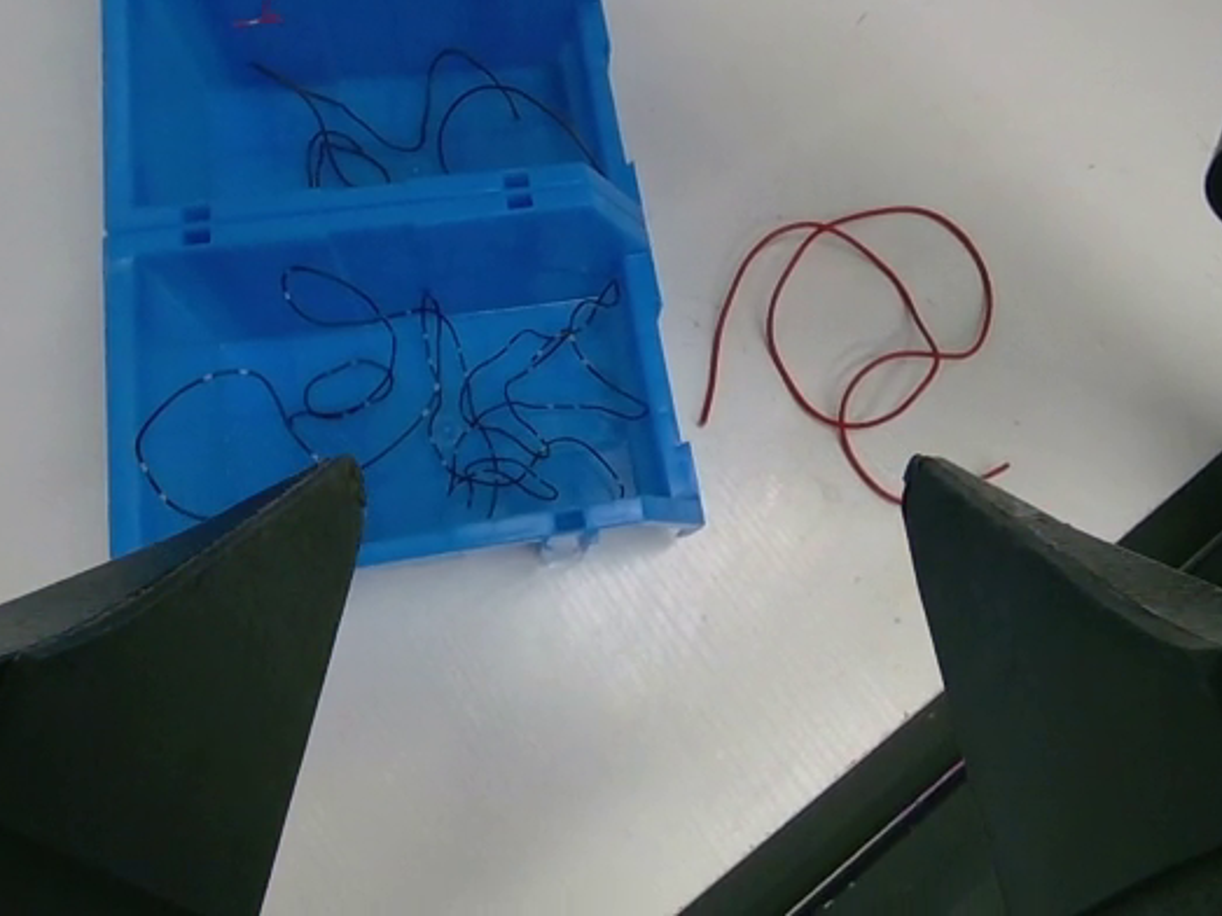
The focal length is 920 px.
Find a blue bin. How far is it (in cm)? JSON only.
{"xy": [487, 274], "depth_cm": 45.7}
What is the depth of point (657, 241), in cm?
52.8
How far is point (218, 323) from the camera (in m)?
0.449
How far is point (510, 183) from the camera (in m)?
0.409
